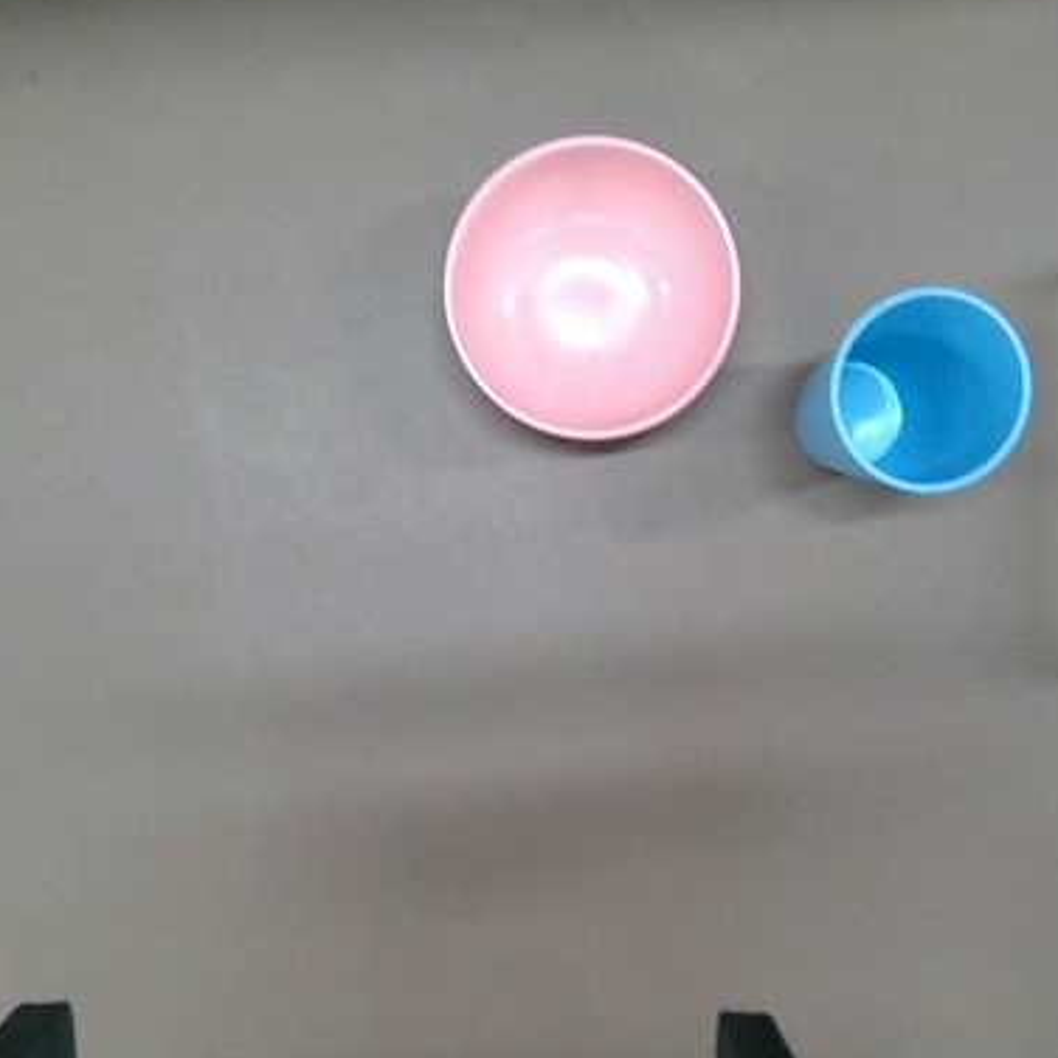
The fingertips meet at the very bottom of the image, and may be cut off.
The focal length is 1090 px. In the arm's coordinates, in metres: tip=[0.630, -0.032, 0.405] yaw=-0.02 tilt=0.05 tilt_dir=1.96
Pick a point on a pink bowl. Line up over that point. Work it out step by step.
Pink bowl: pixel (592, 265)
Going straight down, the gripper lands at: (465, 699)
Gap right in the image ≈ 0.064 m
Gap up in the image ≈ 0.215 m
Image right, in the arm's axes = (cos(yaw), sin(yaw)) = (cos(-0.02), sin(-0.02)) = (1.000, -0.020)
Image up, in the arm's axes = (-sin(yaw), cos(yaw)) = (0.020, 1.000)
Move = gap right × image right + gap up × image up = 0.064 × (1.000, -0.020) + 0.215 × (0.020, 1.000) = (0.068, 0.214) m
Target = tip + move = (0.630, -0.032) + (0.068, 0.214) = (0.698, 0.182) m
Distance to move = √(0.068² + 0.214²) = 0.225 m
Lined up before moving (within 0.02 m)? 0.225 ≥ 0.02, so no
